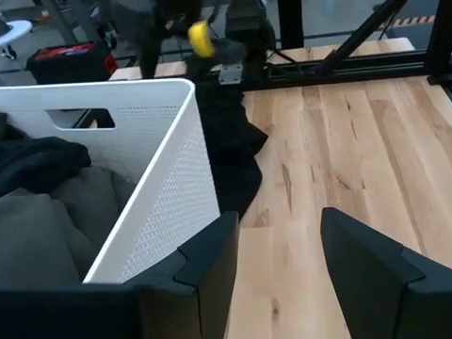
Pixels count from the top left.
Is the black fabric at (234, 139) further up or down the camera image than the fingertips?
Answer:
up
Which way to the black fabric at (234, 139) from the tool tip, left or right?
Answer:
left
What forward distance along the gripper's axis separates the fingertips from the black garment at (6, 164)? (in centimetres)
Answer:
around 15 cm
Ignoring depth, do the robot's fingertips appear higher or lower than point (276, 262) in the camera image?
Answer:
higher
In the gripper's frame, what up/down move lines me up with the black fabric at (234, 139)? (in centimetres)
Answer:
down 6 cm
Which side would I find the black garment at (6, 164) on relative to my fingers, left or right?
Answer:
left
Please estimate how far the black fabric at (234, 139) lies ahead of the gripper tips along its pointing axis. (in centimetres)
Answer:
around 37 cm
